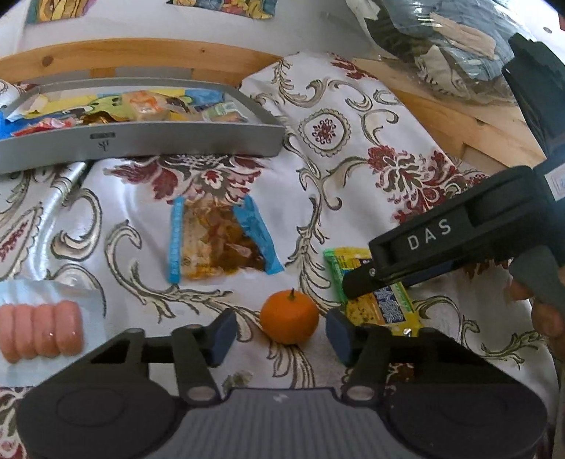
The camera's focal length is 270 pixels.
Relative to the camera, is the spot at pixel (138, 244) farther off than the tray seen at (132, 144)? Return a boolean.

False

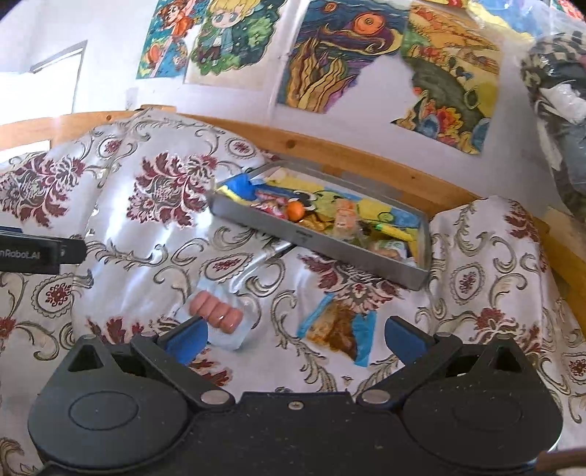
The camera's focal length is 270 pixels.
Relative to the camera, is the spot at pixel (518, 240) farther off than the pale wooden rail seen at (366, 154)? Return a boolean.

False

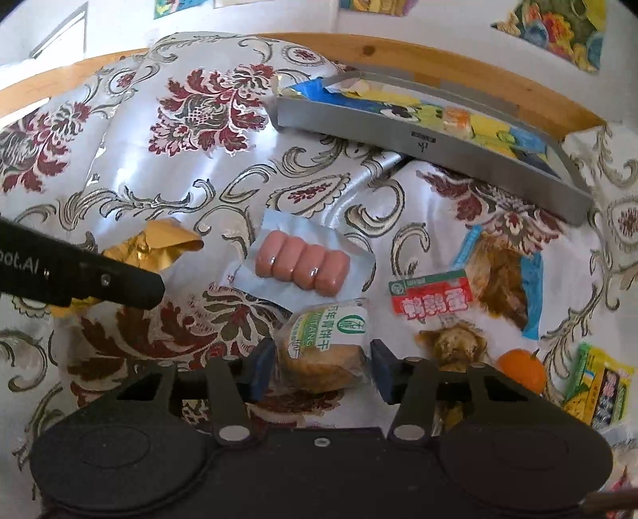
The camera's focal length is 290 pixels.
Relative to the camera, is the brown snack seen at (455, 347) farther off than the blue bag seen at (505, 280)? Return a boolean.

False

